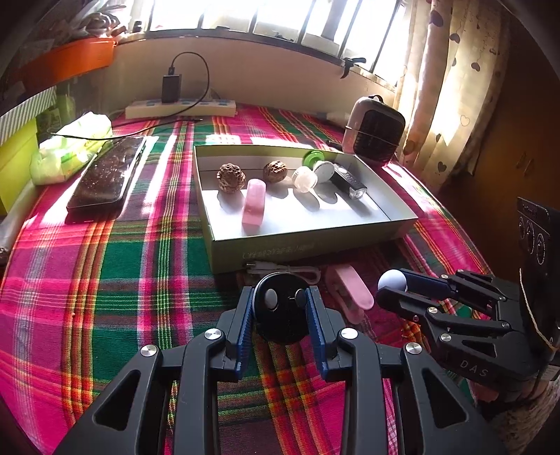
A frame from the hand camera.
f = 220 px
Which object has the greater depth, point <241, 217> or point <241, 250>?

Point <241, 217> is further.

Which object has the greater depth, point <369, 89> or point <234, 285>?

Point <369, 89> is further.

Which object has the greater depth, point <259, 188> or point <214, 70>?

Point <214, 70> is further.

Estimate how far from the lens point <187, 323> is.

Maybe 12.5 cm.

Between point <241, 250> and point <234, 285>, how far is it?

Approximately 3.1 cm.

